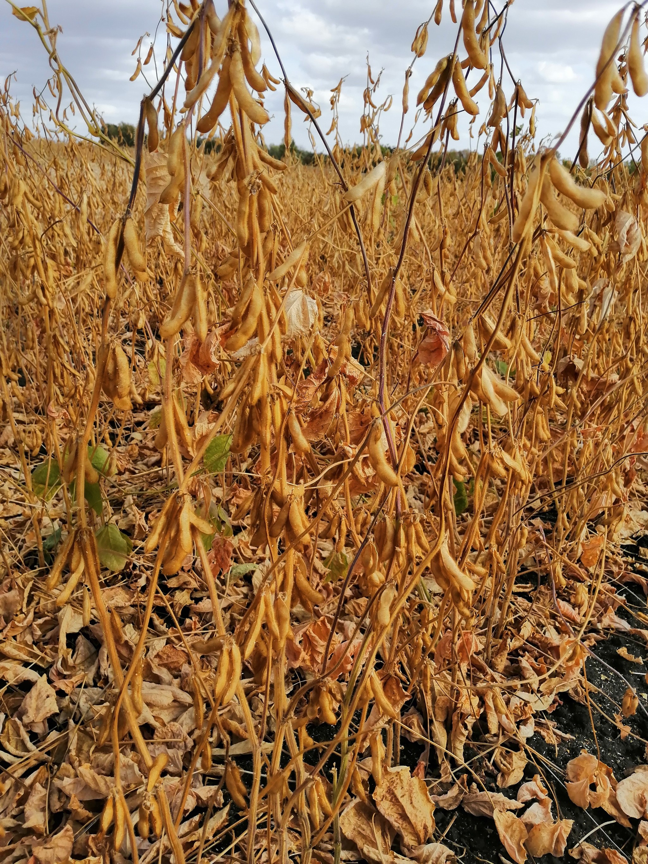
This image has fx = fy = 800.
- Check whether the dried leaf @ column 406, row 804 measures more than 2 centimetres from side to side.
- yes
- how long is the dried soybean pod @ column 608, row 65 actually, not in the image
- I make the dried soybean pod @ column 608, row 65 about 4.7 centimetres.
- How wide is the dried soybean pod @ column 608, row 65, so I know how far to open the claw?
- I'd put it at 0.9 centimetres.
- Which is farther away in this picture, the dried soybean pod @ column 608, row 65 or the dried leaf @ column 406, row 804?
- It's the dried leaf.
